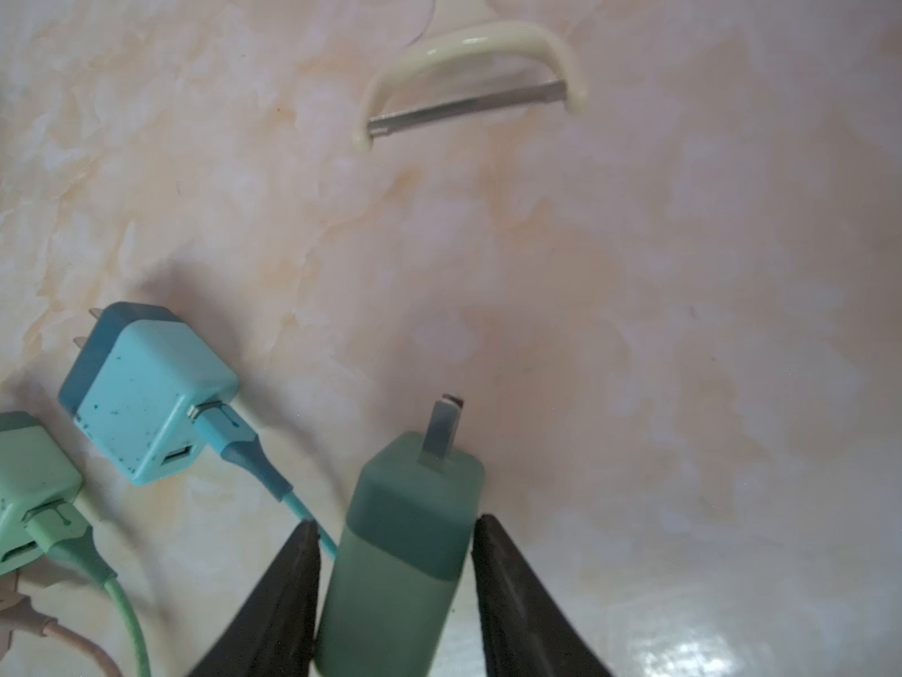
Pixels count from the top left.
If my eyes are on the green charger plug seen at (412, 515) and I'm where the camera is, should I glance left or right to spot the teal adapter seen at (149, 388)? Answer in JSON. -> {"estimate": "left"}
Which way, right or left, should the view swing so the shot moves off the green charger plug and onto the teal adapter? Answer in JSON. -> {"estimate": "left"}
Lowering the maximum range of a depth filter until one of the green charger plug or the teal adapter is dropped, which goes first? Answer in JSON. -> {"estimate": "the teal adapter"}
